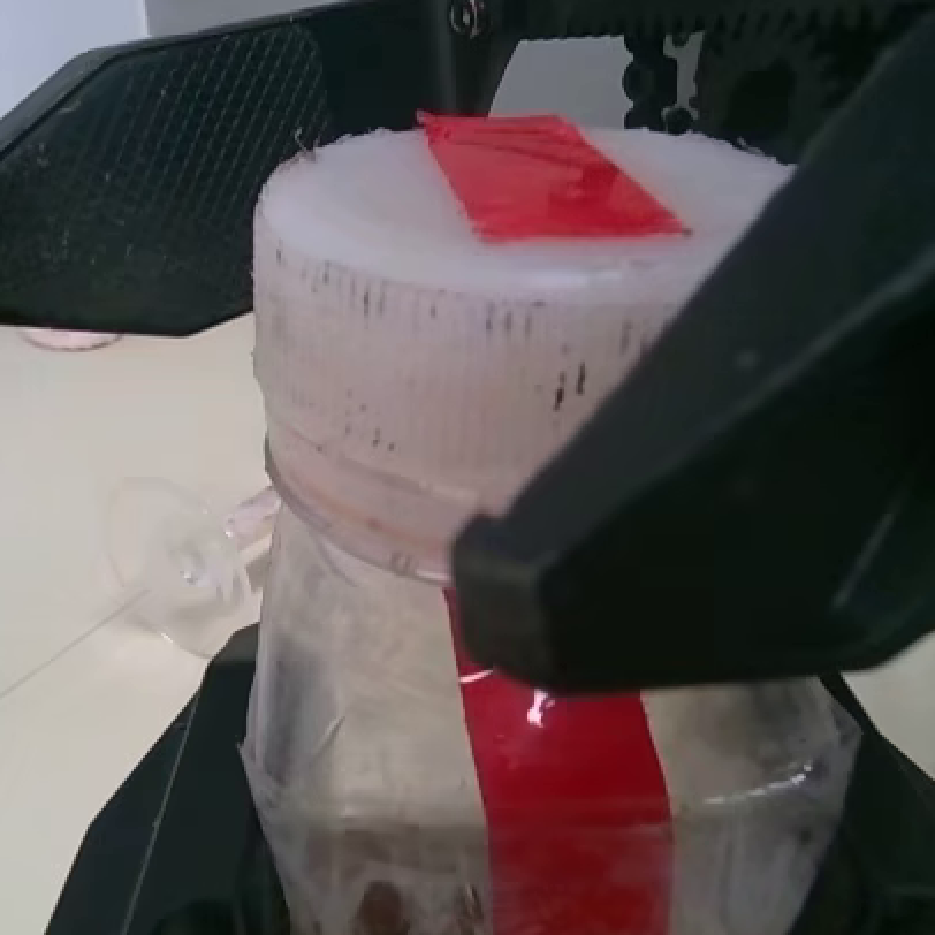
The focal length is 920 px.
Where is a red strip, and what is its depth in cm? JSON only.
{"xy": [574, 793], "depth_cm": 5.6}
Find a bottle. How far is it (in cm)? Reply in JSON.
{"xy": [544, 890], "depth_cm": 5.9}
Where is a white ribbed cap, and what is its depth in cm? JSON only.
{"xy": [431, 360], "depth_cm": 5.3}
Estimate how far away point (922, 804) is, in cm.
6.2
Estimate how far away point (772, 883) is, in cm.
6.0
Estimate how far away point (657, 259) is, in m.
0.054
